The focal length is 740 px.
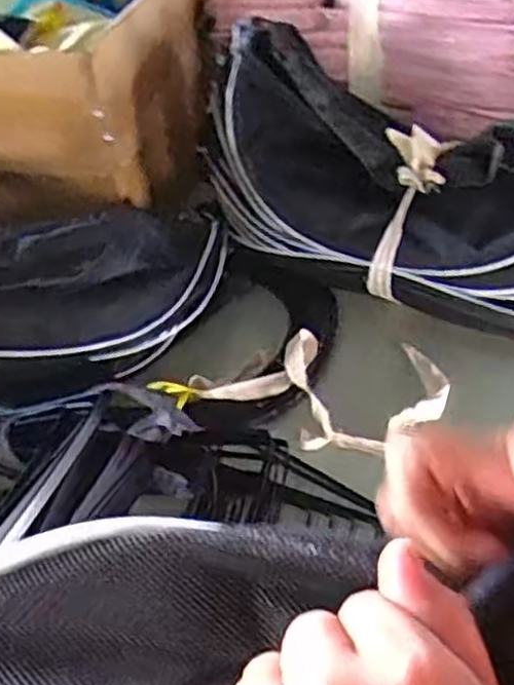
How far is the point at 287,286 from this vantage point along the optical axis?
105.7 centimetres

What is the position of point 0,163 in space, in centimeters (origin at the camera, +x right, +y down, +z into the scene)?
(-34.9, -23.6, 111.8)

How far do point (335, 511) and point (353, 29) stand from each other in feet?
2.50

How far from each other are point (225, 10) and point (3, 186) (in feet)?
1.51

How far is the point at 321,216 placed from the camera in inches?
38.20

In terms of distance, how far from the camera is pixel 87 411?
79.2cm

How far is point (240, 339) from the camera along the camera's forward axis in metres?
1.02

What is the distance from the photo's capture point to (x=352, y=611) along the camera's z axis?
0.22 metres

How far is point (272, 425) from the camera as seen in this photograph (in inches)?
35.27

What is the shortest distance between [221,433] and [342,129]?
406 mm

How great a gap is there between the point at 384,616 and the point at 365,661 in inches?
0.65

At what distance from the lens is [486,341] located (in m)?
0.97

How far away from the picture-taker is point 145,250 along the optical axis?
941 millimetres

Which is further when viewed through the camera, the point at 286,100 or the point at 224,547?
the point at 286,100

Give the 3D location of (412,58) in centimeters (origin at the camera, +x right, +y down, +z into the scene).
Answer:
(23.5, -41.2, 117.2)

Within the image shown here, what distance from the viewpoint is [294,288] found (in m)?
1.05

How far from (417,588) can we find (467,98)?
1067 mm

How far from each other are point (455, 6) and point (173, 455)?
0.76m

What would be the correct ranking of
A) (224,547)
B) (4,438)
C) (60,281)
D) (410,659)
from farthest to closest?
(60,281), (4,438), (224,547), (410,659)

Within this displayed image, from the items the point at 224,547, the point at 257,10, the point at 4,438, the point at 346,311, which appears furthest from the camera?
the point at 257,10

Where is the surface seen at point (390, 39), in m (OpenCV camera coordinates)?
(0.201, -0.437, 1.176)

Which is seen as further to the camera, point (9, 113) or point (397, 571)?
point (9, 113)
